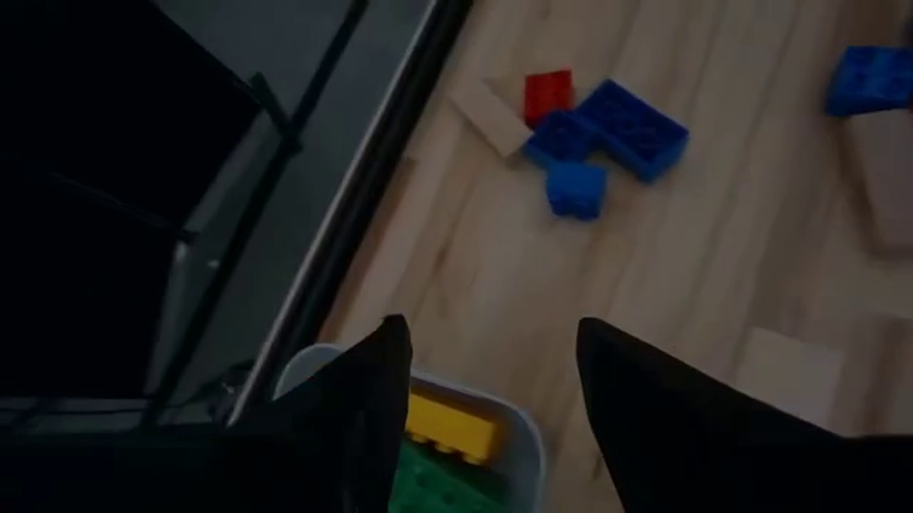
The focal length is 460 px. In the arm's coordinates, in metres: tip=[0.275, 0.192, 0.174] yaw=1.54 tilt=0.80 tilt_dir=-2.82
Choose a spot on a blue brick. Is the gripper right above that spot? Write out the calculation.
Blue brick: pixel (642, 137)
Spot straight below the gripper: (584, 405)
Gap right in the image ~ 0.053 m
Gap up in the image ~ 0.150 m
Image right, in the arm's axes = (cos(yaw), sin(yaw)) = (cos(1.54), sin(1.54)) = (0.031, 1.000)
Image up, in the arm's axes = (-sin(yaw), cos(yaw)) = (-1.000, 0.031)
Move = gap right * image right + gap up * image up = 0.053 * (0.031, 1.000) + 0.150 * (-1.000, 0.031) = (-0.148, 0.058) m
Goal = tip + move = (0.275, 0.192) + (-0.148, 0.058) = (0.127, 0.250) m
Length of the move = sqrt((-0.148)**2 + 0.058**2) = 0.159 m
Lined up (within 0.02 m)? 0.159 >= 0.02, so no
